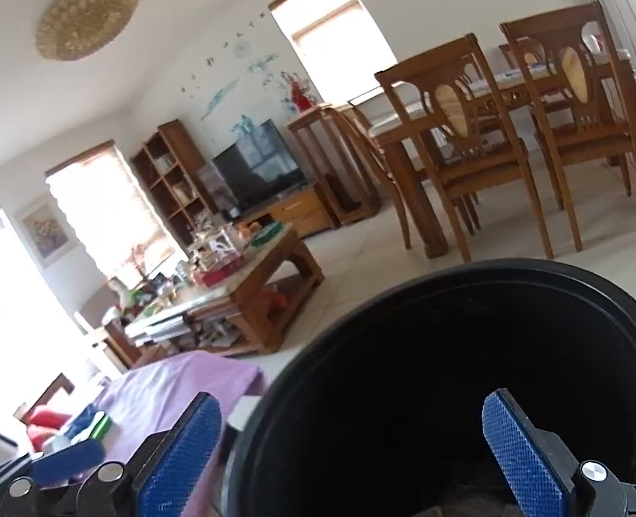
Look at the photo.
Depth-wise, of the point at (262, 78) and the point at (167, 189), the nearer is the point at (262, 78).
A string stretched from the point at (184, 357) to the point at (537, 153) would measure 305 cm.
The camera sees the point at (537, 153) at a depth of 252 cm.
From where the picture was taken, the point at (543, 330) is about 23 cm away.
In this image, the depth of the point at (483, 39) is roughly 248 cm.
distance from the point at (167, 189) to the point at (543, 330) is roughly 462 cm
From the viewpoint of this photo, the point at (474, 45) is 105 cm away.
